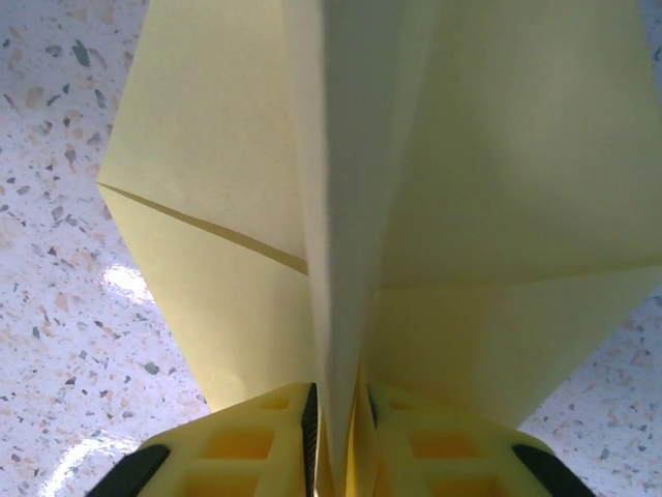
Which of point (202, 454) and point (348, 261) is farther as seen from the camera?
point (348, 261)

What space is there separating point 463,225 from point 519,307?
0.91 inches

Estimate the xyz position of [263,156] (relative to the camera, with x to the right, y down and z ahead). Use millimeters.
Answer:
(-15, -21, 87)

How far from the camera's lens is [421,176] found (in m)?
0.086

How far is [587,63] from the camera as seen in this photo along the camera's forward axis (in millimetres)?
78

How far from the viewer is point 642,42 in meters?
0.077

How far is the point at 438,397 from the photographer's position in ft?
0.323

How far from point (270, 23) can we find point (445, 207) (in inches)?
2.05

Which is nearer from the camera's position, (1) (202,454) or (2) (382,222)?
(1) (202,454)

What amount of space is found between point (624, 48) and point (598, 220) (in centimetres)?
3.3

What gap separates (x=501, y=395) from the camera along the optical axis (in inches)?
3.83

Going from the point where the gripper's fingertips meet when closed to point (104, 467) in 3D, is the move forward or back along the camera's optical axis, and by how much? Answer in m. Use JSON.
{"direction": "forward", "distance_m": 0.019}

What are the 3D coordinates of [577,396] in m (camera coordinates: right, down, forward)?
(0.060, 0.035, 0.098)

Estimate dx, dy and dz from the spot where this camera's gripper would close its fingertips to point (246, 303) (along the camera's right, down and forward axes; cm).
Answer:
(-2.2, -2.3, 0.2)

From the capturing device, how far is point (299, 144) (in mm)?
85

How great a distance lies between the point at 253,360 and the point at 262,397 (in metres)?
0.018

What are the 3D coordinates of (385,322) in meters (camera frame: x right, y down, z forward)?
(0.012, 0.016, 0.095)

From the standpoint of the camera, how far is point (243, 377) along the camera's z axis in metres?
0.100

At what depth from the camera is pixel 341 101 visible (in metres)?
0.081

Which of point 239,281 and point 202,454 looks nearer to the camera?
point 202,454

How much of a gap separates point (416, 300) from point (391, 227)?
0.018m

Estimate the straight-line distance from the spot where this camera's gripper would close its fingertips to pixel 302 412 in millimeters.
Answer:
21

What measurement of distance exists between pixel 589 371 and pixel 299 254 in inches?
2.95

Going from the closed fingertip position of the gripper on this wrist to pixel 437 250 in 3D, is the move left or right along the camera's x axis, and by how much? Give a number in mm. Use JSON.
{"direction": "right", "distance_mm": 22}

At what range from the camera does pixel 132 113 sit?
87 millimetres
